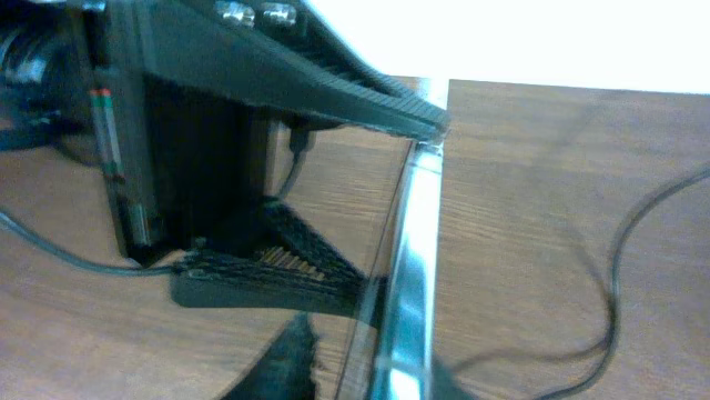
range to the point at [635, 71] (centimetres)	44.0
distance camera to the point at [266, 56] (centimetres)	9.2
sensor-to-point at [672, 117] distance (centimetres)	42.1
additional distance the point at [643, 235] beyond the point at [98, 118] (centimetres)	22.4
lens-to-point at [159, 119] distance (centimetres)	11.0
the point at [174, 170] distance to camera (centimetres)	12.5
